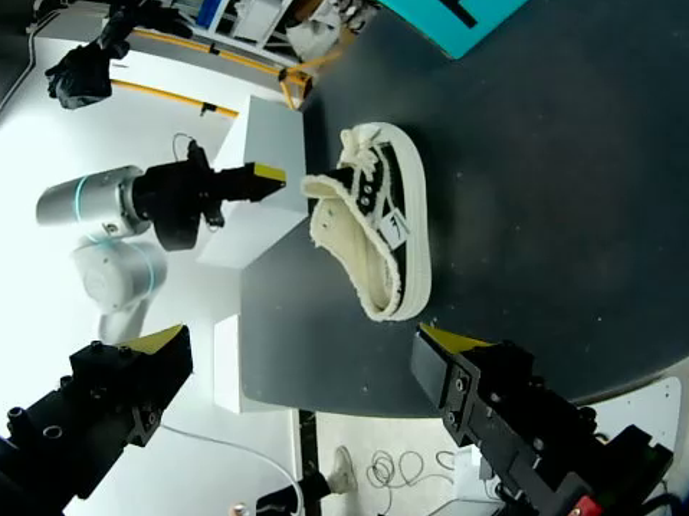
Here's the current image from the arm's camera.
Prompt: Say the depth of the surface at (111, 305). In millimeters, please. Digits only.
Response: 318

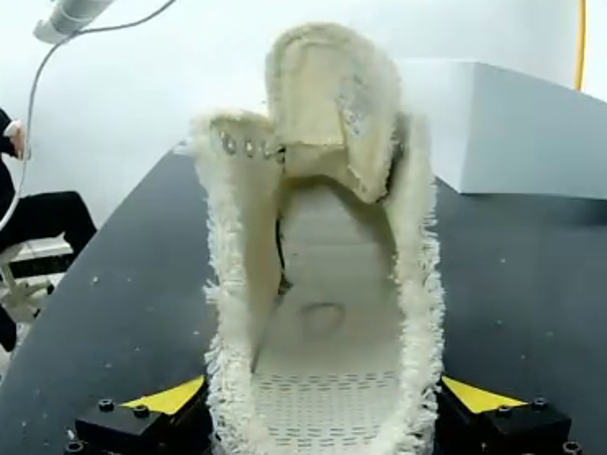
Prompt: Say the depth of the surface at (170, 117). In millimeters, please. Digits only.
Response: 1423

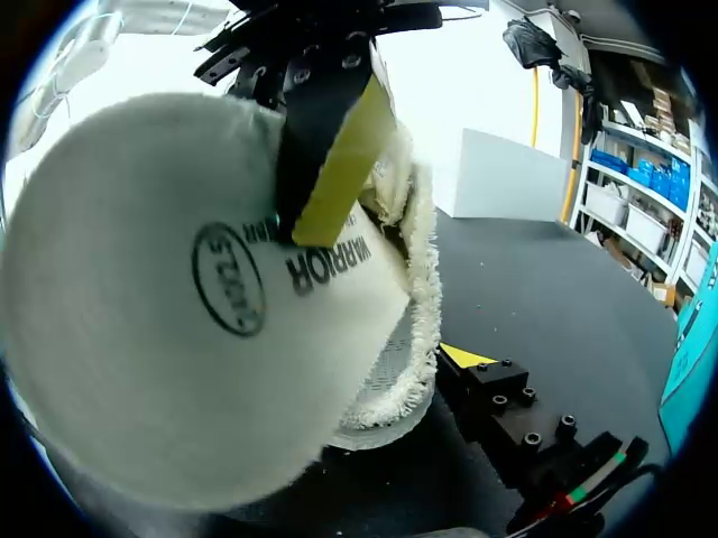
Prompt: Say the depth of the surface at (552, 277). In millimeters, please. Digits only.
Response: 204

